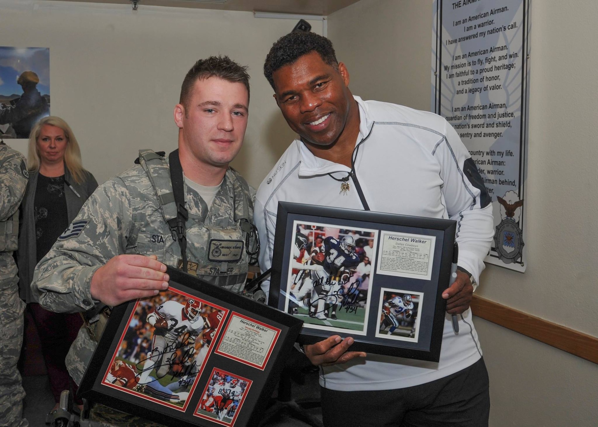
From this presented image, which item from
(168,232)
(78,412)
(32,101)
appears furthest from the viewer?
(32,101)

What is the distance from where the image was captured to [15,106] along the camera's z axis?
13.3ft

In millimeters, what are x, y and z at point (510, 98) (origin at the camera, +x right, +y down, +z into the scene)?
(1052, -572, 2451)

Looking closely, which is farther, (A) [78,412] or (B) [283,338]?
(A) [78,412]

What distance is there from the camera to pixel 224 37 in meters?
4.46

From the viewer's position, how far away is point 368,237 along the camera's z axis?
1.43 metres

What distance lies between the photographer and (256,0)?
13.5 feet

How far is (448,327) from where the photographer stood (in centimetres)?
161

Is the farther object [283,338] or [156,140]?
[156,140]

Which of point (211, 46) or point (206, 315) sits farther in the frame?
point (211, 46)

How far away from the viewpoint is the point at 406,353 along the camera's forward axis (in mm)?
1430

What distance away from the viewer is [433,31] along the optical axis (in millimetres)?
3027

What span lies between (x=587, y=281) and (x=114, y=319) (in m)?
1.91

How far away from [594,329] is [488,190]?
85 centimetres

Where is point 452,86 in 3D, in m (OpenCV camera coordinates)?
(0.89, -0.74, 2.87)

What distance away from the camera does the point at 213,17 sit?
443 centimetres

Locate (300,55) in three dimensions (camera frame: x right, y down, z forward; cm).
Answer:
(0, -52, 162)

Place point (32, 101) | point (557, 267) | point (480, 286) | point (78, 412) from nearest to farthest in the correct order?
point (557, 267), point (480, 286), point (78, 412), point (32, 101)

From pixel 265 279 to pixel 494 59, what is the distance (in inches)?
68.0

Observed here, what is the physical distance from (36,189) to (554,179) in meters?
3.39

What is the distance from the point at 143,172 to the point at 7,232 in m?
1.78

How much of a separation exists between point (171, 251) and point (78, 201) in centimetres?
236

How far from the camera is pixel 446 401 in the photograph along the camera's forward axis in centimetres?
156
